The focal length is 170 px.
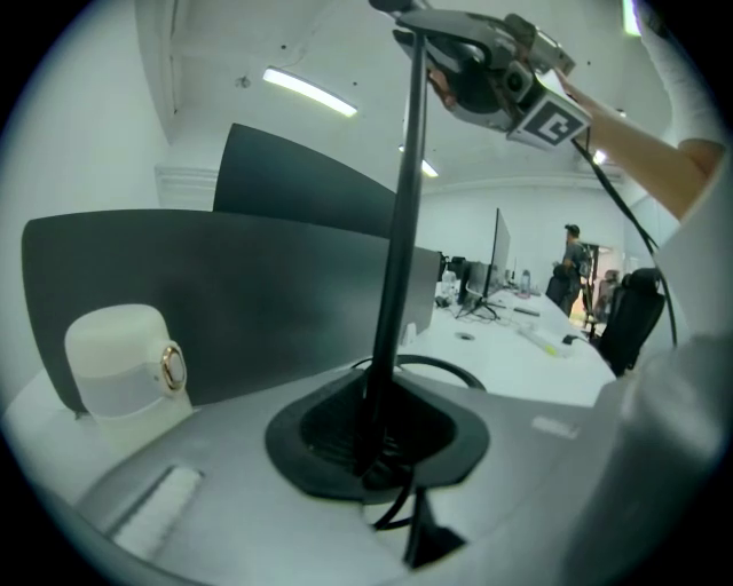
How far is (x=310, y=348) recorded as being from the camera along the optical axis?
28.0 centimetres

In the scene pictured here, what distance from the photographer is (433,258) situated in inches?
19.03

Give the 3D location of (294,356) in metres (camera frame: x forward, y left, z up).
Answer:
(0.262, 0.120, -0.109)

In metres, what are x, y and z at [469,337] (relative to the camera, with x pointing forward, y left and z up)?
(0.521, -0.339, -0.156)

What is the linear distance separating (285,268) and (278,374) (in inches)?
6.86

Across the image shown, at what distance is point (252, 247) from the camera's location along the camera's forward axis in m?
0.189

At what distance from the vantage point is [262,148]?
26.9 cm

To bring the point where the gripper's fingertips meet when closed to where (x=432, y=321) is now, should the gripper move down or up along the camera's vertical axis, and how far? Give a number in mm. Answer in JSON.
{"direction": "down", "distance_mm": 69}

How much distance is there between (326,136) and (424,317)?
3924 millimetres

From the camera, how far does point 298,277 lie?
0.787ft

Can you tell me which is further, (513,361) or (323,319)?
(513,361)

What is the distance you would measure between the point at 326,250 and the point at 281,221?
8.0 centimetres

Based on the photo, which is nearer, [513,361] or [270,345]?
[270,345]

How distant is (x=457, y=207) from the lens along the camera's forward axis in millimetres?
3743

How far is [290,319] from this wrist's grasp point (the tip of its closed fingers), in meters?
0.184

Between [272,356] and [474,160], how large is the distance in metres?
4.917

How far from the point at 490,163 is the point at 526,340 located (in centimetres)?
459.8

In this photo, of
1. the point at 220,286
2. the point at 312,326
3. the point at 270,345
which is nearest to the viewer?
the point at 220,286

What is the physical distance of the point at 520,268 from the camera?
2886 mm

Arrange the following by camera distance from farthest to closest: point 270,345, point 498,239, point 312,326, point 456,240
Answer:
point 456,240 > point 498,239 > point 312,326 > point 270,345

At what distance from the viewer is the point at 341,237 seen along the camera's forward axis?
0.898 ft

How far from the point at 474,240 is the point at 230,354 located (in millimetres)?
4452

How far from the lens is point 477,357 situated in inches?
15.48

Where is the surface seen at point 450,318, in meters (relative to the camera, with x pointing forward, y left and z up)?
(0.706, -0.361, -0.123)

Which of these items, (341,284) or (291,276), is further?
(341,284)

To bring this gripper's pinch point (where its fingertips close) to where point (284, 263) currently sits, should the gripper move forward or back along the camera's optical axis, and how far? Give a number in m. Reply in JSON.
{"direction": "forward", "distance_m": 0.112}

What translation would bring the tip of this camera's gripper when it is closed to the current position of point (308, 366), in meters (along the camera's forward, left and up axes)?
(0.174, 0.113, -0.083)
